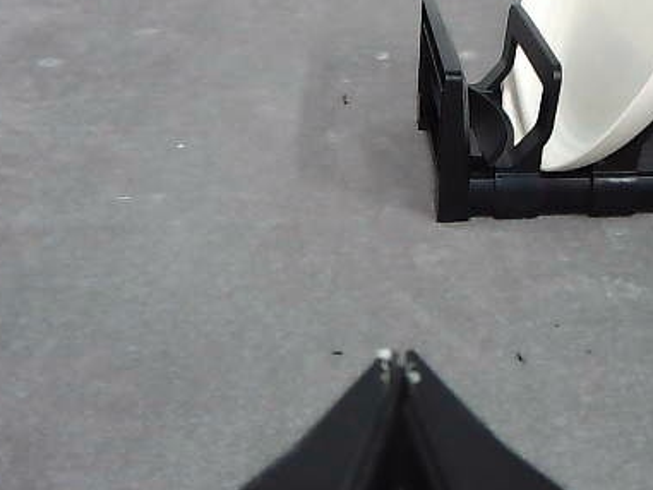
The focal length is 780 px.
Query: How far is the spot at (38,403) to the spot at (288,472) in centimeters? Number only.
Result: 22.8
Query: Checking: how far is the spot at (636,249) from the spot at (455,60) in centimeters? Number only.
Result: 12.6
Query: Compare the depth of the spot at (273,485) and the spot at (105,369). Which is farther?
Result: spot at (105,369)
Query: From where this photo was taken, how far away is the spot at (288,472) in centimeters? Number only.
Result: 9.1
Query: What's the depth to the spot at (636,249) in centimeters? Number only.
Result: 36.0
Query: Along the viewing direction, how far away is the spot at (38,403) in centimeters? Number only.
Result: 29.4
Query: Next, the distance between the spot at (105,369) and the spot at (273,485). Answer in centimeters. Number only.
Result: 23.2
Query: please estimate depth for the spot at (455,60)
Answer in centimeters. Number only.
Result: 37.5
